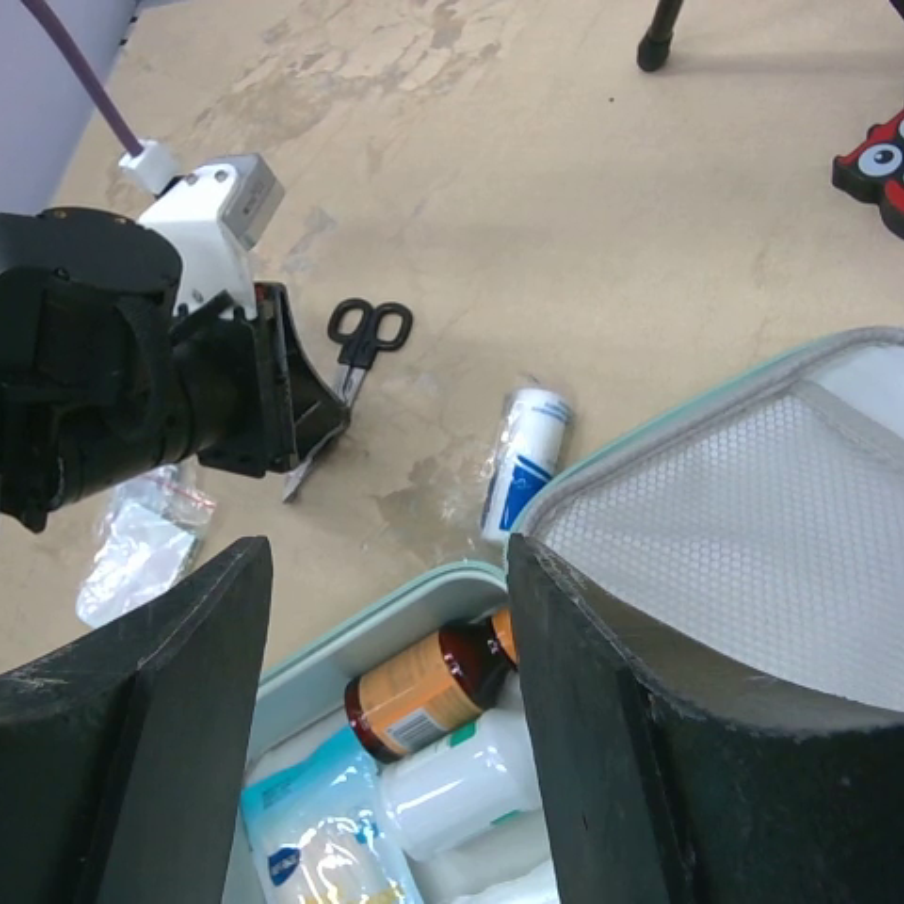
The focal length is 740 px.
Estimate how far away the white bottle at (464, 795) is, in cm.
30.8
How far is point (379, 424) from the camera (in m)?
0.461
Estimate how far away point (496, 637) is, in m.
0.343
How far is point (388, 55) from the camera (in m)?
0.564
